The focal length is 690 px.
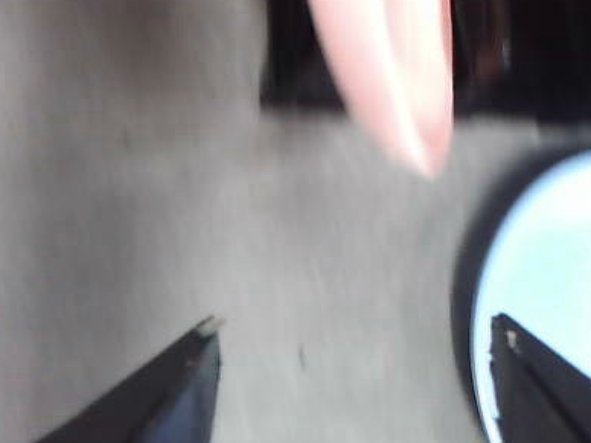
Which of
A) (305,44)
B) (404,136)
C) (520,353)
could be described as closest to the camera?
(520,353)

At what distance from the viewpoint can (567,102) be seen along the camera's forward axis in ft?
1.155

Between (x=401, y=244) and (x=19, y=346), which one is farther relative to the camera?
(x=401, y=244)

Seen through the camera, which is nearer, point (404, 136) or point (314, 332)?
point (404, 136)

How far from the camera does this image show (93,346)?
297 mm

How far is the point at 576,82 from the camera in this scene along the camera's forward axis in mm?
348

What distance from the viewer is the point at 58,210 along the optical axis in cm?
29.8

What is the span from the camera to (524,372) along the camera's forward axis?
0.322 ft

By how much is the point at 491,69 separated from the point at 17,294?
8.63 inches

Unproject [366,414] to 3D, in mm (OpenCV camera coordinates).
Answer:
(33, 90, 329)

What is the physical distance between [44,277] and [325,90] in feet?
0.465

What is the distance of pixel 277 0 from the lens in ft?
1.036

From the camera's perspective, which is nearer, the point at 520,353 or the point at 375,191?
the point at 520,353

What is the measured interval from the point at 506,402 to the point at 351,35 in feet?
0.430

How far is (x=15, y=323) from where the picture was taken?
0.949ft

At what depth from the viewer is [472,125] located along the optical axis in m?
0.364

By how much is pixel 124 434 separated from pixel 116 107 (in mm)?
240

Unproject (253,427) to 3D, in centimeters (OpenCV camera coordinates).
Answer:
(-1.8, 8.9, 31.3)

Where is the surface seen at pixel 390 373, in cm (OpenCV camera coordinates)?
(4.6, 7.3, 33.4)

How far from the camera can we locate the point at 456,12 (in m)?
0.343

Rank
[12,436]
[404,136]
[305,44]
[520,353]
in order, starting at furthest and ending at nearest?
[12,436], [305,44], [404,136], [520,353]

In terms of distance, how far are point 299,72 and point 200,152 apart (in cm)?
6.6

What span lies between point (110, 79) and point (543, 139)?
0.757 ft
